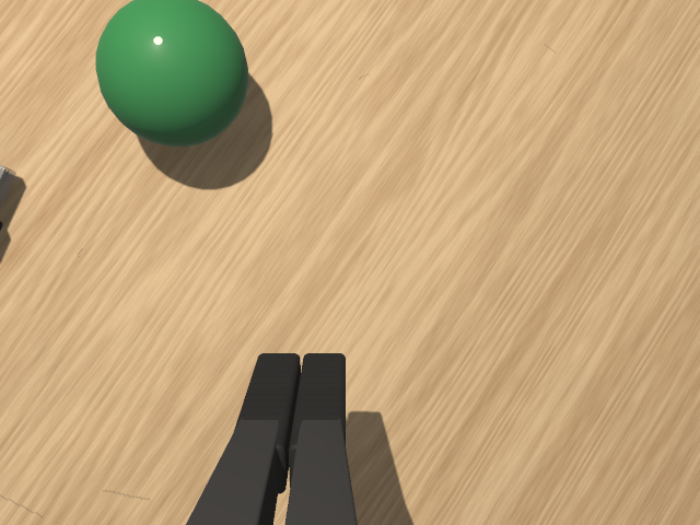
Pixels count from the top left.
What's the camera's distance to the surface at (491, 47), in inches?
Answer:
Roughly 7.5 inches from the viewpoint.
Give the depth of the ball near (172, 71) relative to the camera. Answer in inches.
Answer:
Depth: 5.6 inches.
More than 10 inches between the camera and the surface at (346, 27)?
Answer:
No
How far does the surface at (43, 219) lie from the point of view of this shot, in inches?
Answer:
6.8 inches.
